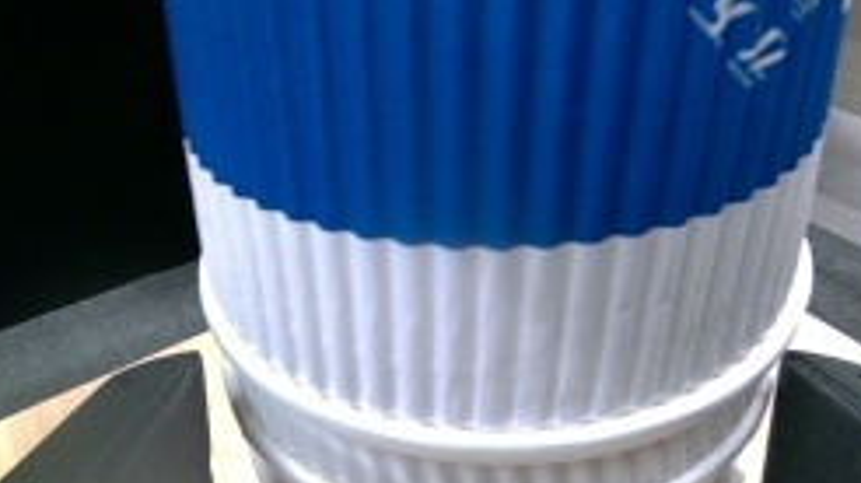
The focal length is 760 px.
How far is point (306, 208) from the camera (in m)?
0.061
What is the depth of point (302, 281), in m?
0.065
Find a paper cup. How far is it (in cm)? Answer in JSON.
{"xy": [505, 113], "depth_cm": 5.3}
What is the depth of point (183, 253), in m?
1.609
